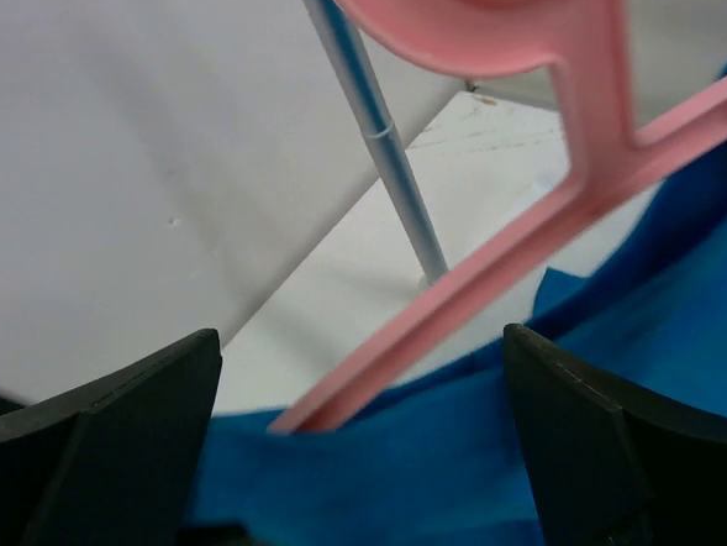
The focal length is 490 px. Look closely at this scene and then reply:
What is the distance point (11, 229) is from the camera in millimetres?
402

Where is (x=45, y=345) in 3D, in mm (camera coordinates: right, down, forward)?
(-299, 68, 462)

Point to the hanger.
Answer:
(523, 234)

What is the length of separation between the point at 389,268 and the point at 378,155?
0.258m

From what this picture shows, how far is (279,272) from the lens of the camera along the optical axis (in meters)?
0.623

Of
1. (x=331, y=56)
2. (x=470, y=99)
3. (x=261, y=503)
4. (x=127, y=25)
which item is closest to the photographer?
(x=261, y=503)

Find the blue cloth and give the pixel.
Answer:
(474,481)

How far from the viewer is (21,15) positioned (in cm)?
35.0

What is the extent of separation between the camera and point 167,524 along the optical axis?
0.365 feet

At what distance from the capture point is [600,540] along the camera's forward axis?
8.2cm

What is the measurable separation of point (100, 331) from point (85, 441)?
0.467m

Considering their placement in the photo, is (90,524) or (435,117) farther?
(435,117)

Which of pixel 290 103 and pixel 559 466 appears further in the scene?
pixel 290 103

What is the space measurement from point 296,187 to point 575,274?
32.8cm

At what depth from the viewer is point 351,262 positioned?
605mm

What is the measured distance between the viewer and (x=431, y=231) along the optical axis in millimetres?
415

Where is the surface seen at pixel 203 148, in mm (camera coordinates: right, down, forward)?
(-159, -123, 486)

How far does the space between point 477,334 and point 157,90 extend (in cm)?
37.7

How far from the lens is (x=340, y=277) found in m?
0.598
